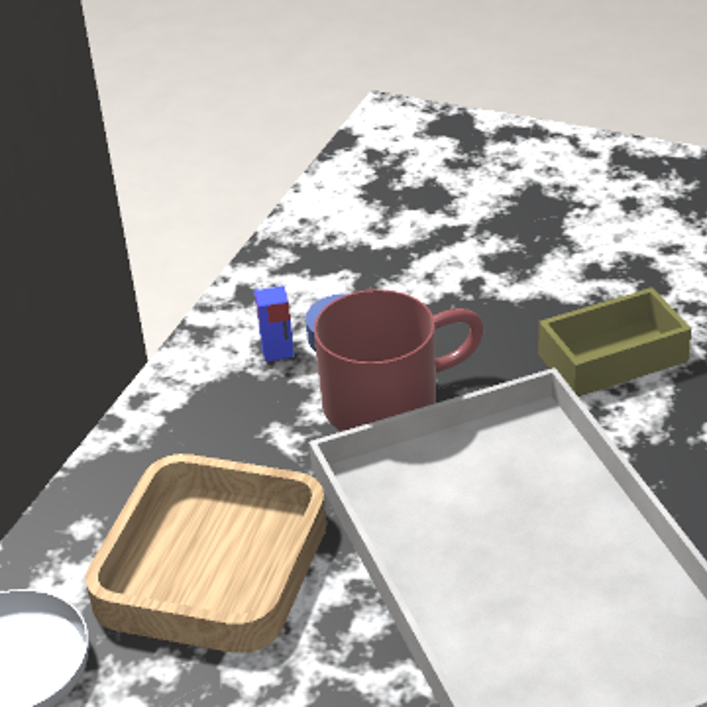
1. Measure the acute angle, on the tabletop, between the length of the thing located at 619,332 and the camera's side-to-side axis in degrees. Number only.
22
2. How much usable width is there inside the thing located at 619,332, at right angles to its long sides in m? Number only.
0.047
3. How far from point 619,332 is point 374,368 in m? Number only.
0.217
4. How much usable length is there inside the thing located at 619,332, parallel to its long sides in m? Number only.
0.086
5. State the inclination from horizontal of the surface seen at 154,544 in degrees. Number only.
0
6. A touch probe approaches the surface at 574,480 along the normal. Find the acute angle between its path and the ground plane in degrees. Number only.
90
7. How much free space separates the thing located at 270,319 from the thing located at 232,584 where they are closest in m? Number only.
0.133
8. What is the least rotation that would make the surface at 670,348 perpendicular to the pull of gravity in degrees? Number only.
90
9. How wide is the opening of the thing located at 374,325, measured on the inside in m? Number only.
0.080
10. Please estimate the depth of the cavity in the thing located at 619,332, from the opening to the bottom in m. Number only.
0.026
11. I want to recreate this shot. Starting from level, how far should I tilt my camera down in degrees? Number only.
39
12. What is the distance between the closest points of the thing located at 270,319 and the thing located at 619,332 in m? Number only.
0.181
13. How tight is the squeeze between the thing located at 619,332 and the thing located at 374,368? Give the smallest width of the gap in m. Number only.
0.045
